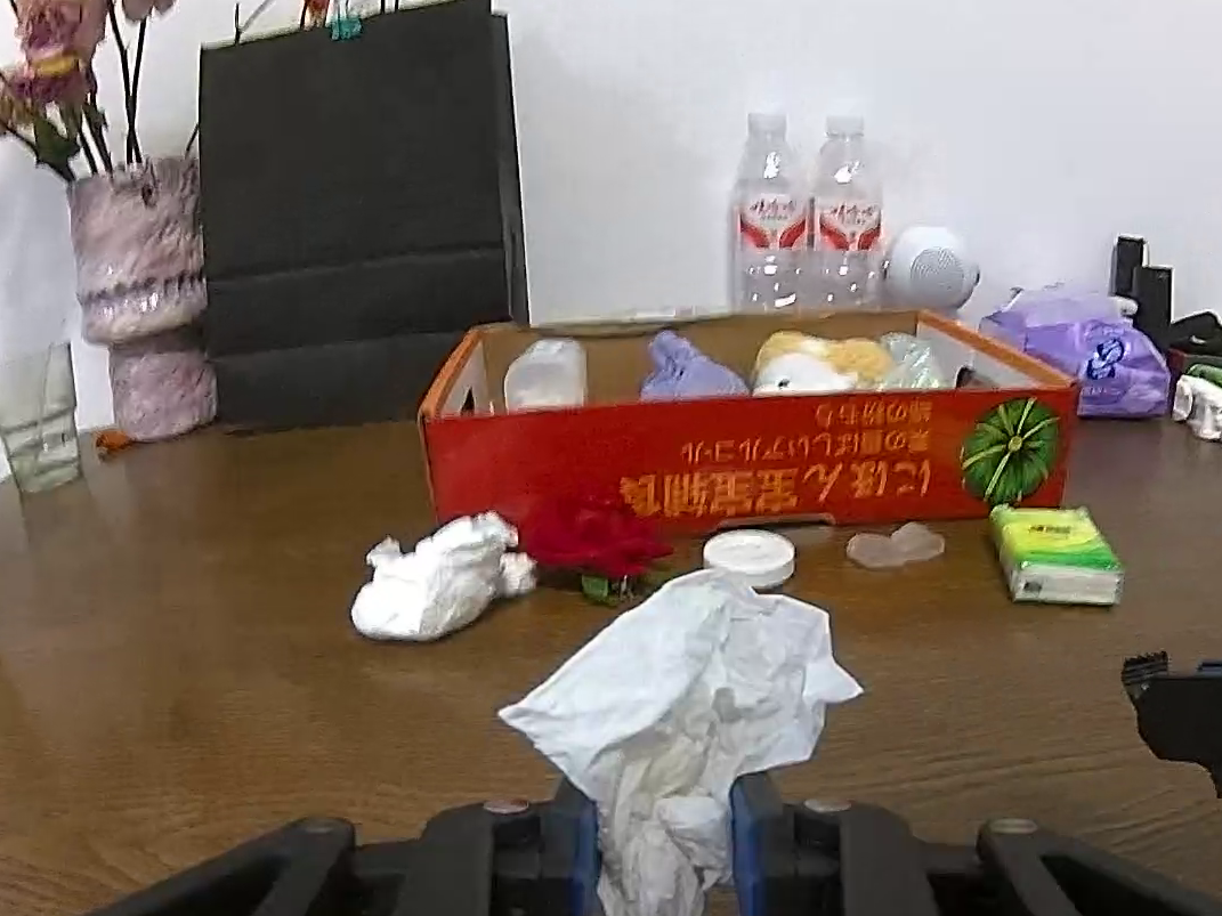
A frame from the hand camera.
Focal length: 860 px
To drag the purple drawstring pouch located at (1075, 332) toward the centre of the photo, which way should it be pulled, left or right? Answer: left
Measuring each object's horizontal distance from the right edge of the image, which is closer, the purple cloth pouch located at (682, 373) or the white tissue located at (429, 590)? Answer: the purple cloth pouch
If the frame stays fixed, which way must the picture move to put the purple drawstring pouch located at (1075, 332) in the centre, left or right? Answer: left
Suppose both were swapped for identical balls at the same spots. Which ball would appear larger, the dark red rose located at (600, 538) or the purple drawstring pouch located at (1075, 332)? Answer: the dark red rose
